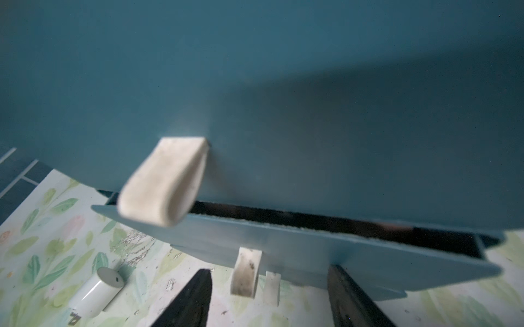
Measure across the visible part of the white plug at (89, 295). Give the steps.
Actual size ≈ 3.3 cm
Edge pixels: (80, 287), (103, 308)
Size in pixels = √((103 - 80)² + (308 - 287)²) = 31 px
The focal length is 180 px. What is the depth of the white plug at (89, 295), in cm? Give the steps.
Distance = focal length · actual size / size in pixels = 180 · 3.3 / 31 = 19.2 cm
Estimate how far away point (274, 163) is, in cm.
4.6
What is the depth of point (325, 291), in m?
0.178
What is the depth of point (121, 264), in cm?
24.4
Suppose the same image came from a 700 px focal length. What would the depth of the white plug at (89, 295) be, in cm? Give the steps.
Distance = focal length · actual size / size in pixels = 700 · 3.3 / 31 = 74.5 cm
